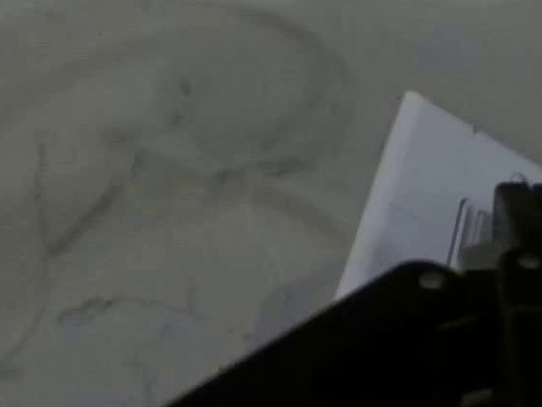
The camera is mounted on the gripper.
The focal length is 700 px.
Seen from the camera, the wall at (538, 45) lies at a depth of 23 centimeters.
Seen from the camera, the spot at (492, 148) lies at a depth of 19 centimeters.
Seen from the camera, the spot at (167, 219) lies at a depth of 15 centimeters.
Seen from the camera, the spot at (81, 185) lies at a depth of 15 centimeters.
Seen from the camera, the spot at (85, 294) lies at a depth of 14 centimeters.
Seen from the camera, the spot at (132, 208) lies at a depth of 15 centimeters.
